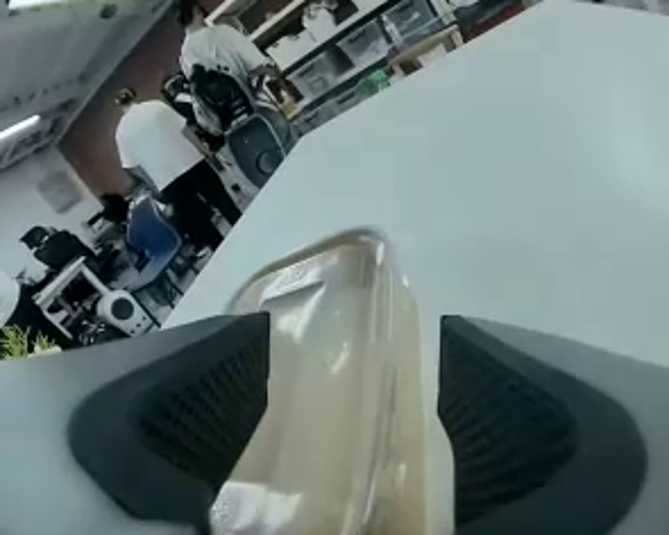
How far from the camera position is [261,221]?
0.491 metres

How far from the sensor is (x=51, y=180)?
4.538 metres

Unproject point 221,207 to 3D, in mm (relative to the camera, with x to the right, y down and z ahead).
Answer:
(-928, -458, 2735)

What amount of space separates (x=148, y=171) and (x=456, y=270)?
264.5cm

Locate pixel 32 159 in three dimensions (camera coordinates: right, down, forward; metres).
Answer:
(-4.768, -1.321, 4.297)

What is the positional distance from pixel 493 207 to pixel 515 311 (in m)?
0.089

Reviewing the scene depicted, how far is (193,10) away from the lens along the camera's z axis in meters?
1.532

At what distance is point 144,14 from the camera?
3166 mm

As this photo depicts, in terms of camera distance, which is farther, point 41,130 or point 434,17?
point 41,130

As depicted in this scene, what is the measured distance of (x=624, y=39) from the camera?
227mm

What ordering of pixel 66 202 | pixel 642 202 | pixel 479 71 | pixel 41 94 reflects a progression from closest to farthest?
pixel 642 202 → pixel 479 71 → pixel 41 94 → pixel 66 202

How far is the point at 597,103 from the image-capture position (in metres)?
0.210

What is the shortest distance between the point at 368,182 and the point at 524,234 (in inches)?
8.55

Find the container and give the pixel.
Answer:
[316, 422]

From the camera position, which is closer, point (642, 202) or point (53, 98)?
point (642, 202)

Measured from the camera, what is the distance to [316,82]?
2869mm

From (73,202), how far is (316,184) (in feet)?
19.994

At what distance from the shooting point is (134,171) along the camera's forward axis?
91.86 inches
